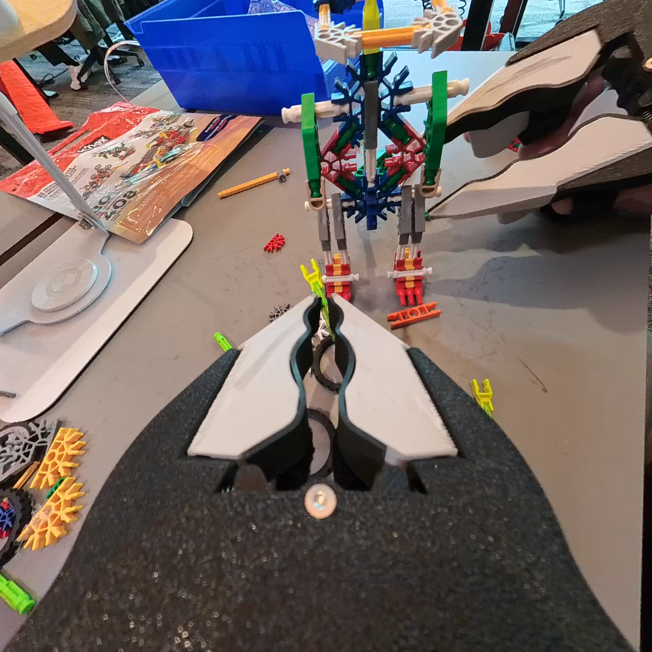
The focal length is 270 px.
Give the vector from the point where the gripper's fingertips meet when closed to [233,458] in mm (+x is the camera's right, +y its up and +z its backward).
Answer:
(-21, -46, 89)

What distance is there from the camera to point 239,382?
8.2cm

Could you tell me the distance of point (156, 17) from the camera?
0.396 meters

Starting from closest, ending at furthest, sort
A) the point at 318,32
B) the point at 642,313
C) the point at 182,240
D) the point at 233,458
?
1. the point at 233,458
2. the point at 318,32
3. the point at 642,313
4. the point at 182,240

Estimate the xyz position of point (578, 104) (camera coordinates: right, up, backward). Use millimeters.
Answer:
(157, 138, -170)

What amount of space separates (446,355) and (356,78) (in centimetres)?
16.3

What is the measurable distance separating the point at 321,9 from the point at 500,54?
0.474 meters

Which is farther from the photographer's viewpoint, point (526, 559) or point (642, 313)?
point (642, 313)

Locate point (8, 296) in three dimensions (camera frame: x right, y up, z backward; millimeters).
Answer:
(-322, 30, -277)

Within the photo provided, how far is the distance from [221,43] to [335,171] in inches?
13.54

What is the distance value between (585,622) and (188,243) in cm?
33.2

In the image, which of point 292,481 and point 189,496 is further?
point 292,481

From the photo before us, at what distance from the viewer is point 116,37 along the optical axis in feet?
11.063

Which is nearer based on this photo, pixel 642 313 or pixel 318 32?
pixel 318 32

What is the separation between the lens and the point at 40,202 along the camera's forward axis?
36.0 centimetres

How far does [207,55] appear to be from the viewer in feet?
1.176

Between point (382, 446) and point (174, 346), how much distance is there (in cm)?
21.3

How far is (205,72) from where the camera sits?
1.253 ft

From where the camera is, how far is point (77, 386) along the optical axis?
0.719 ft

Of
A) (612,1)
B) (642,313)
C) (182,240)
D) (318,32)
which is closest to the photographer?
(318,32)

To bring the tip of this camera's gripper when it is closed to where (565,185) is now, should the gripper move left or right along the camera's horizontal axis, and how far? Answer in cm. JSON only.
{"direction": "right", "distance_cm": 12.4}

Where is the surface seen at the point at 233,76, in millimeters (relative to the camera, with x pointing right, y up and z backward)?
(-125, 337, -369)

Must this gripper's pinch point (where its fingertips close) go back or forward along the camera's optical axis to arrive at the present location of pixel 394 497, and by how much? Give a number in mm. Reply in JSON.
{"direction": "back", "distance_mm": 100}

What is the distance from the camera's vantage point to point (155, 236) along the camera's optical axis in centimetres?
29.4

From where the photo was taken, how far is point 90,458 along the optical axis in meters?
0.189

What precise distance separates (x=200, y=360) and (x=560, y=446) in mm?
243

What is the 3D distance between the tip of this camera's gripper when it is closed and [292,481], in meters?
0.111
